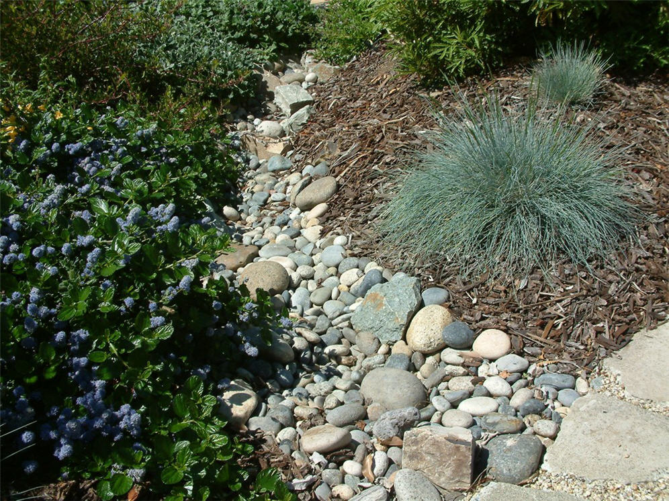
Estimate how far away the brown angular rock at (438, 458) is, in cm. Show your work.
Edges: (402, 457), (474, 457)
Actual size ~ 30.8 cm
Size in the image = 474 - 402 = 72 px
Focal length ~ 630 px
Distance = focal length * actual size / size in the image = 630 * 30.8 / 72 = 269.5 cm
